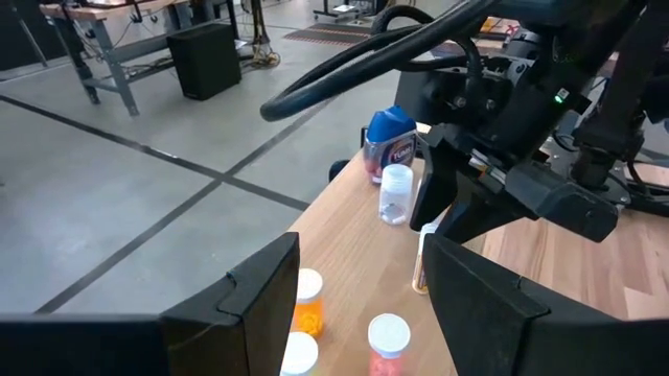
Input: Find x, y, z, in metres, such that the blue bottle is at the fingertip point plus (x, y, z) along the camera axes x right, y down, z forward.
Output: (0.052, -0.068, 0.291)
